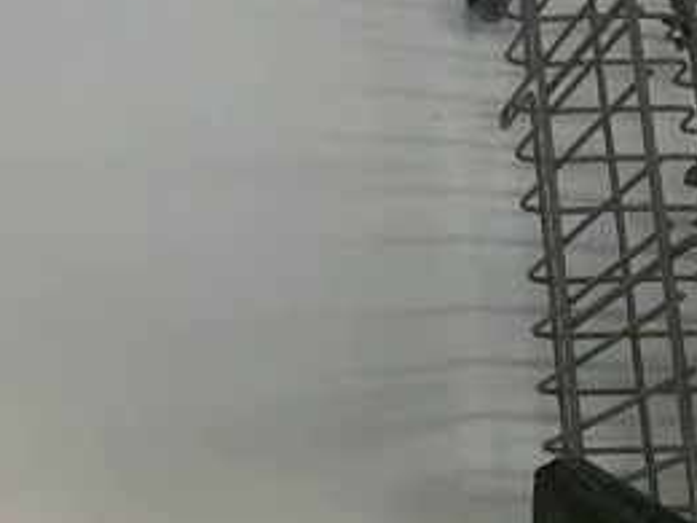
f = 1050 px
Seen from the camera, which is farther off, pixel column 430, row 510 or pixel column 465, row 175?
a. pixel column 430, row 510
b. pixel column 465, row 175
b
Depth of pixel column 663, row 105 from the viewer?
a. 0.973 meters
b. 0.592 meters
c. 0.361 meters
b
Which is farther away in this picture, pixel column 390, row 36 or pixel column 682, row 384?
a. pixel column 682, row 384
b. pixel column 390, row 36
b
